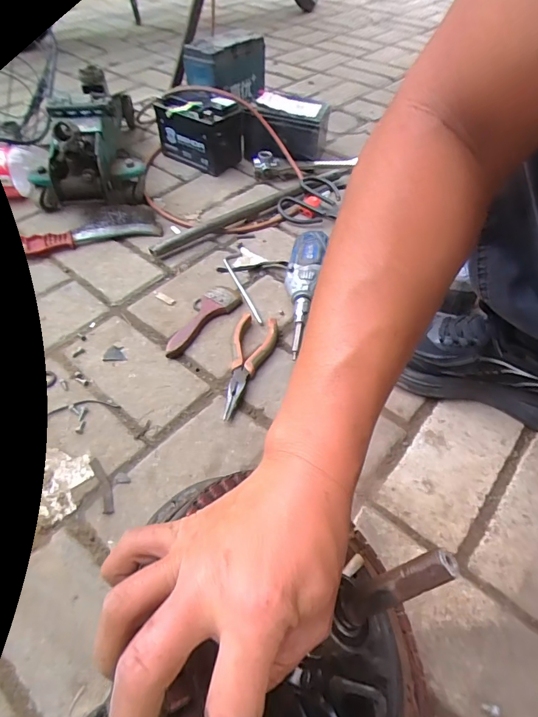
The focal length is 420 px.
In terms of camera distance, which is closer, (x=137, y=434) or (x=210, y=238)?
(x=137, y=434)

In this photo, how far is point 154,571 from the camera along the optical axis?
0.188 metres

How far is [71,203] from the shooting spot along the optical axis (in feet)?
2.168

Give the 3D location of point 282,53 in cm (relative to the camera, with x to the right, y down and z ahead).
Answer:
(4.0, -88.9, 121.7)

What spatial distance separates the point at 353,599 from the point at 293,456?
8.8 centimetres

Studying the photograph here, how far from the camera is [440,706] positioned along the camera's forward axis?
1.013 ft

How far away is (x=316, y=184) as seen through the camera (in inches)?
29.31

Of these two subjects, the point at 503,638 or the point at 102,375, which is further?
the point at 102,375

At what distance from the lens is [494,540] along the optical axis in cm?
38.9

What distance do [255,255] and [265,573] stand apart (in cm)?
52.9

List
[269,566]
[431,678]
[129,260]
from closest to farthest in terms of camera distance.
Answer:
[269,566] < [431,678] < [129,260]

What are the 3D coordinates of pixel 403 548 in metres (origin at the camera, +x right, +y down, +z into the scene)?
(0.123, 0.173, 0.381)

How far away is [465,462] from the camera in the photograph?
1.432 feet

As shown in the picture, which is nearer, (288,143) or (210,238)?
(210,238)

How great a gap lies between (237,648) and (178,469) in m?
0.273

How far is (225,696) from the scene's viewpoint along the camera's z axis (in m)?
0.158

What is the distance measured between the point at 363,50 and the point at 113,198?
1.019 m

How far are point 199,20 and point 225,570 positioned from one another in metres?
1.572

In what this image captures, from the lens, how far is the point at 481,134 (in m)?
0.218

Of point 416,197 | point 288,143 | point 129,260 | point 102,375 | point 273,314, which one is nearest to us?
point 416,197

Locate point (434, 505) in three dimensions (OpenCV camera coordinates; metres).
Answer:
(0.162, 0.144, 0.410)

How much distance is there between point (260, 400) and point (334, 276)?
0.262 metres

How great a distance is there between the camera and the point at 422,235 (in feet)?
0.747
